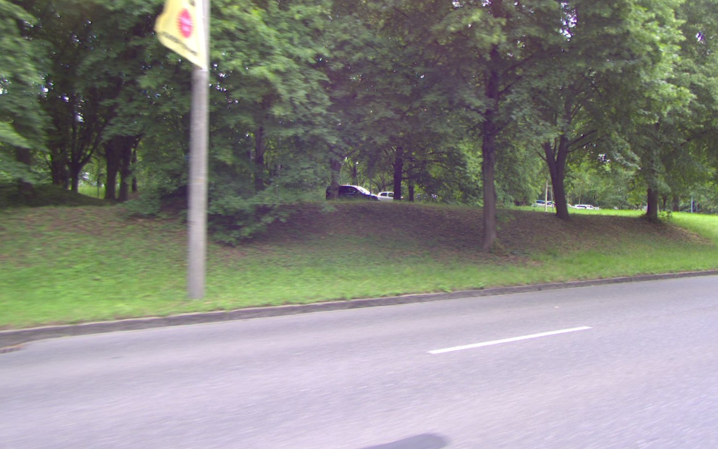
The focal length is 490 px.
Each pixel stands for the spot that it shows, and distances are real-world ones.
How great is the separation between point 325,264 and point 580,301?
5363 millimetres

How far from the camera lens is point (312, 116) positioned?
12.2 meters

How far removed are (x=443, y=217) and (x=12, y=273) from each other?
45.0 feet

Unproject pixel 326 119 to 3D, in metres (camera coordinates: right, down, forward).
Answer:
(-0.93, -2.86, 13.90)

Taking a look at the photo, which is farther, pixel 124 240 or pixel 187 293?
pixel 124 240

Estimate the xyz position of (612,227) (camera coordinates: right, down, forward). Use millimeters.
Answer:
(11710, 132, 23411)

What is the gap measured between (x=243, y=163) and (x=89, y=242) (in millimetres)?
3970

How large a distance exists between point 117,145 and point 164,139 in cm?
1057

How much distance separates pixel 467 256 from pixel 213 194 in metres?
7.43

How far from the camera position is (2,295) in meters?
7.71

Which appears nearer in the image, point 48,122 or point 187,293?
point 187,293

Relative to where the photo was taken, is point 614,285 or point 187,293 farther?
point 614,285

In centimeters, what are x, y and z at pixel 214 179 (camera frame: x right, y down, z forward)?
(-363, -107, 1213)

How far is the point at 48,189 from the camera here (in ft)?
59.7

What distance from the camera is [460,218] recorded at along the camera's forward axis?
62.3 feet

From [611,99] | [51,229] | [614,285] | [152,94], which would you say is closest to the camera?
[51,229]

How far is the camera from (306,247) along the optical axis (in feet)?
42.9

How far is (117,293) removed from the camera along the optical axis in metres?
8.39

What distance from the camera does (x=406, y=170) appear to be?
3728cm

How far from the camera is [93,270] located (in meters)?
9.65

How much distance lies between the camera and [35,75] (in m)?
9.57

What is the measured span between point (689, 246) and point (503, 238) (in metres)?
10.6

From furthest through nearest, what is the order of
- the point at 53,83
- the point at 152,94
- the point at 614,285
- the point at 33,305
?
the point at 53,83, the point at 152,94, the point at 614,285, the point at 33,305
